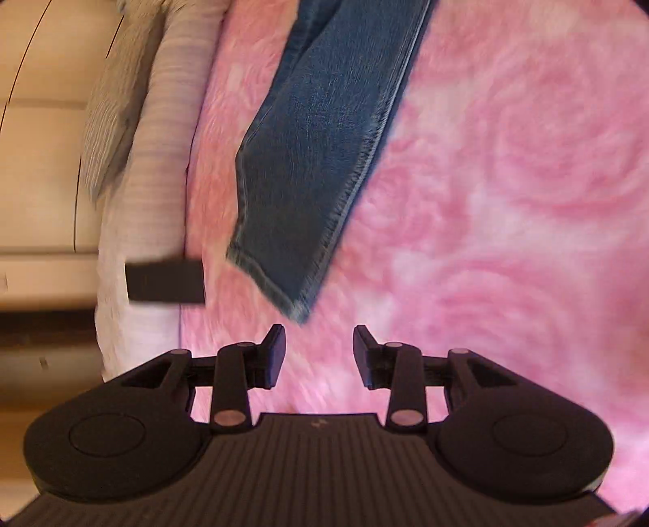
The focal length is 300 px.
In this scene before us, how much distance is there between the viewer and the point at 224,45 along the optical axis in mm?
397

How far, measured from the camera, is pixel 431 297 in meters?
0.186

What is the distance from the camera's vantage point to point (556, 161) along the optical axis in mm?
120

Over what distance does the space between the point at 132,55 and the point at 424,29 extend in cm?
54.0

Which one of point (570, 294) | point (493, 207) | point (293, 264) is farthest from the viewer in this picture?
point (293, 264)

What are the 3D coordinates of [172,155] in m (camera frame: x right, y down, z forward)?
(-0.246, -0.185, 0.424)

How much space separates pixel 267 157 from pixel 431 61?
19.1 centimetres

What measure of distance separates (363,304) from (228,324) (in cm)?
23.5

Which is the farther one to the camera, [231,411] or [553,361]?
[553,361]

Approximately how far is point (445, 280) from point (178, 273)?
1.323 feet

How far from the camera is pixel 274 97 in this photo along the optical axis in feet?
0.961

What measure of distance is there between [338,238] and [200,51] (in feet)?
1.481

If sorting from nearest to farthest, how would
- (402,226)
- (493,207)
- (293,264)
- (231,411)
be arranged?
(231,411) → (493,207) → (402,226) → (293,264)

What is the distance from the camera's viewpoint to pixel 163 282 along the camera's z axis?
1.470 ft

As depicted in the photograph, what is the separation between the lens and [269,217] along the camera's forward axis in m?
0.302

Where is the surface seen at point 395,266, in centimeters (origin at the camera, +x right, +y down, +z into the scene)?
(4.9, -0.3, 20.5)

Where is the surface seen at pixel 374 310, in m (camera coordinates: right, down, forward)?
(0.037, 0.030, 0.220)

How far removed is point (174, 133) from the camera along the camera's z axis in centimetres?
41.6

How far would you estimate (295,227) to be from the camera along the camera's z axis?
0.275 m

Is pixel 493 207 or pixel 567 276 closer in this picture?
pixel 567 276

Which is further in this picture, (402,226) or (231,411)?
(402,226)

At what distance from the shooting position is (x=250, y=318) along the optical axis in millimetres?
349

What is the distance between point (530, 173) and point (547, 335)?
0.089 m
